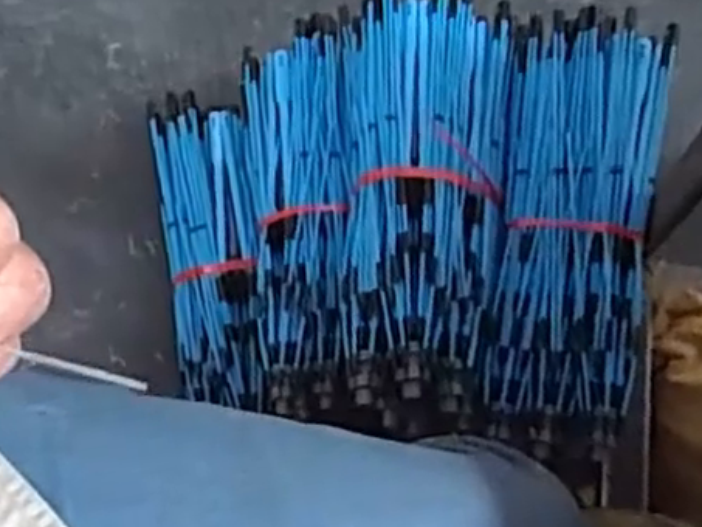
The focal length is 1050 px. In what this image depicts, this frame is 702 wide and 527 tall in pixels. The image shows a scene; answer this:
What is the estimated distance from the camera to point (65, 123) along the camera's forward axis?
104.2cm

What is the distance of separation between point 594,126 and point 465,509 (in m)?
0.399

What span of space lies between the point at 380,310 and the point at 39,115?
49.0cm

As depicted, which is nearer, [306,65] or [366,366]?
[366,366]

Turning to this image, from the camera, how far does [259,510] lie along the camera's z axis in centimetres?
40.3

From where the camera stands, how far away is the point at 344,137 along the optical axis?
2.701 feet

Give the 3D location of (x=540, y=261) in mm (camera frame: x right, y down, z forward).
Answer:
(134, -2, 746)

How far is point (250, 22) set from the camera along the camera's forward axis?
1092mm

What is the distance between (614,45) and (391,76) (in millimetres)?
170

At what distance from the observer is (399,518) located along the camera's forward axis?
42.1 cm

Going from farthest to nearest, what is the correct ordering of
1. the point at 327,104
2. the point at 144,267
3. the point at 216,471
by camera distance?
the point at 144,267, the point at 327,104, the point at 216,471

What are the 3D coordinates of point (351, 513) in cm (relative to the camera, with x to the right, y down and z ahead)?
(0.0, 9.9, 41.6)

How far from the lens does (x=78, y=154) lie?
1.042m

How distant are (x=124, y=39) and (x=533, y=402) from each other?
600 millimetres

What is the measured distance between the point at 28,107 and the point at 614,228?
1.983 ft

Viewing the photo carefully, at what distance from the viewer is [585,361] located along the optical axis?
72.2 cm

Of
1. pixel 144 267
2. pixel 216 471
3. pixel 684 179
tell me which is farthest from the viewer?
pixel 144 267

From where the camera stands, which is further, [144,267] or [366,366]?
[144,267]

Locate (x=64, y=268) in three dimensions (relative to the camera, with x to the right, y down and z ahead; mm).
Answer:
(-273, 5, 1011)

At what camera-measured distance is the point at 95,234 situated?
1.023 metres

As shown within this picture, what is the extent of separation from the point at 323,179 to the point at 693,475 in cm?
39.3

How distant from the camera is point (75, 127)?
104.2 cm
